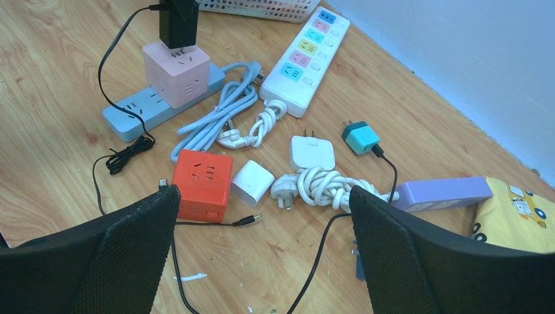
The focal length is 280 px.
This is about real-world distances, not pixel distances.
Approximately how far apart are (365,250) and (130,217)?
9.5cm

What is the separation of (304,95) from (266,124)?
8.9cm

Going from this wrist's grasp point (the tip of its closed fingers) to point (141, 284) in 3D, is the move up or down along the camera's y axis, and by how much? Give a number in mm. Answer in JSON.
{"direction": "down", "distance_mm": 30}

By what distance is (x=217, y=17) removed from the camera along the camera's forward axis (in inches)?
21.15

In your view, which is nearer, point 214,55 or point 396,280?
point 396,280

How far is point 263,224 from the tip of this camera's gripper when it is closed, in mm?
210

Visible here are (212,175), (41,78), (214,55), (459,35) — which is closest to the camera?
(212,175)

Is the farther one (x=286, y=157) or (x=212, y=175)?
(x=286, y=157)

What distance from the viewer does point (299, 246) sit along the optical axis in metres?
0.346

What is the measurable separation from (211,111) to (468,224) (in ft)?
1.420

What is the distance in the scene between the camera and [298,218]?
36.5 cm

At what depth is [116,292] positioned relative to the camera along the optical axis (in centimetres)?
9.0

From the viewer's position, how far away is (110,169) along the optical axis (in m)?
0.325

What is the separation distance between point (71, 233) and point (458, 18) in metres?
0.679

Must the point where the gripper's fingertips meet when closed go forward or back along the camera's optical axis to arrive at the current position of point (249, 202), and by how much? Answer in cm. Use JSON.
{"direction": "forward", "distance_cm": 19.9}

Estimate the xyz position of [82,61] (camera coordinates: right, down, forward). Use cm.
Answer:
(-27.8, -13.5, 40.3)

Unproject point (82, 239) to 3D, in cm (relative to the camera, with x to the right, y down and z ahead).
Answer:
(-5.4, 2.4, 7.8)

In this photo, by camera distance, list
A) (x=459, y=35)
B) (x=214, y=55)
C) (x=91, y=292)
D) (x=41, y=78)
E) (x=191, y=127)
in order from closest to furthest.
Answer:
(x=91, y=292) → (x=191, y=127) → (x=41, y=78) → (x=214, y=55) → (x=459, y=35)

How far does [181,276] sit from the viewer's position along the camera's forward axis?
29.5 cm

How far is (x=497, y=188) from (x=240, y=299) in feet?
1.383

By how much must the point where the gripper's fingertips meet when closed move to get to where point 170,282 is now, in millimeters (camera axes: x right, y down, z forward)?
(-102, 112, 140)

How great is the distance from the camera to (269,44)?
21.12 inches

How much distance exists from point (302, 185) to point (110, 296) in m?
0.274

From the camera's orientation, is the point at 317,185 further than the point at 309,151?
No

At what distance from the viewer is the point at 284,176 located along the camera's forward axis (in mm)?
364

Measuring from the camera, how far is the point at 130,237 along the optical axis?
0.098 meters

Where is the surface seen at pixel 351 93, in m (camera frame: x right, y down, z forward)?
(0.143, -0.116, 0.525)
